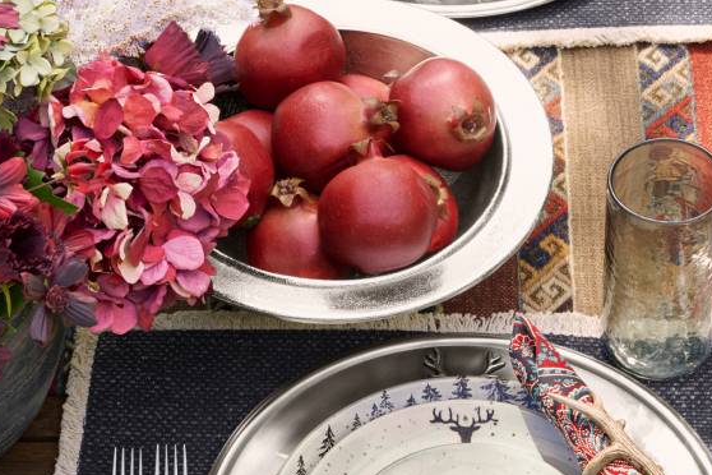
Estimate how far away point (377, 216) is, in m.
0.979
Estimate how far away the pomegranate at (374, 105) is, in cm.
102.8
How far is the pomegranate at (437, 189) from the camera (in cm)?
103.6
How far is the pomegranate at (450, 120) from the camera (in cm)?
103.7
